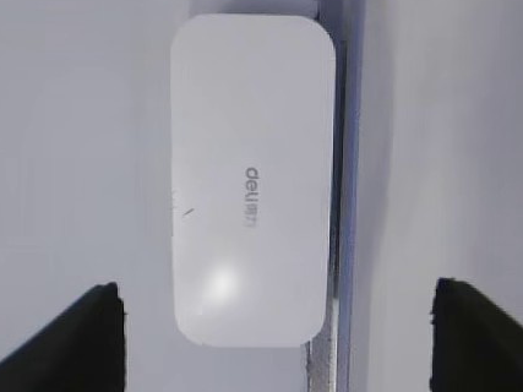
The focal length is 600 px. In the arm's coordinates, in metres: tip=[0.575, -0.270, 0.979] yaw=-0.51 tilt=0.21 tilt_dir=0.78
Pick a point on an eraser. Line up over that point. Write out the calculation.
Eraser: at (250, 211)
Spot straight below the gripper: (253, 190)
Error right in the picture ≈ -0.001 m
Error up in the picture ≈ -0.009 m
Picture right, in the arm's axes = (cos(yaw), sin(yaw)) = (cos(-0.51), sin(-0.51)) = (0.873, -0.488)
Picture up, in the arm's axes = (-sin(yaw), cos(yaw)) = (0.488, 0.873)
Move = error right · picture right + error up · picture up = -0.001 · (0.873, -0.488) + (-0.009) · (0.488, 0.873) = (-0.005, -0.007) m
New position = tip + move = (0.575, -0.270) + (-0.005, -0.007) = (0.570, -0.277) m
Distance to move = √((-0.005)² + (-0.007)²) = 0.009 m
Lined up before the move (within 0.02 m)? 0.009 < 0.02, so yes
